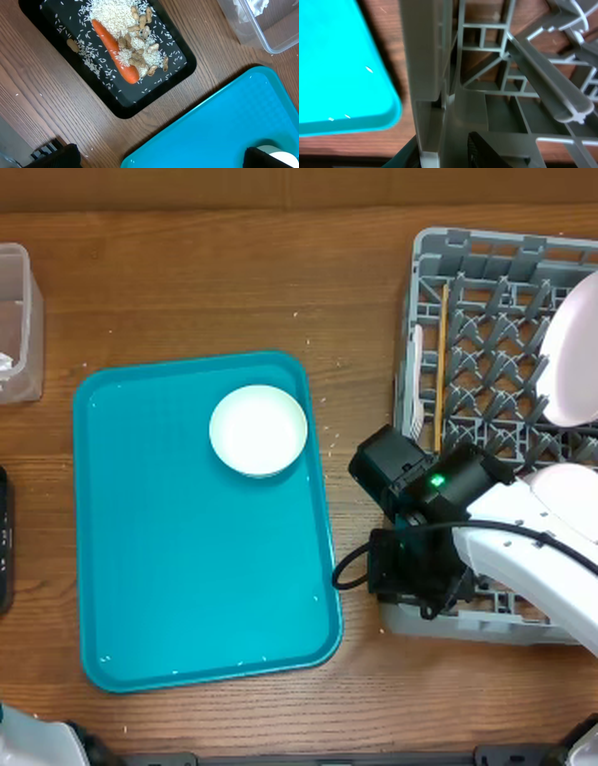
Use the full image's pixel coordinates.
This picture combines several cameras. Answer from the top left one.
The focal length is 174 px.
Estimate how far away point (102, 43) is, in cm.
32.8
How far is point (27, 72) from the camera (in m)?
0.334
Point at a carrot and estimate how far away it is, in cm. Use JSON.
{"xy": [114, 50], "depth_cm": 31.2}
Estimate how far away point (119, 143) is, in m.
0.393
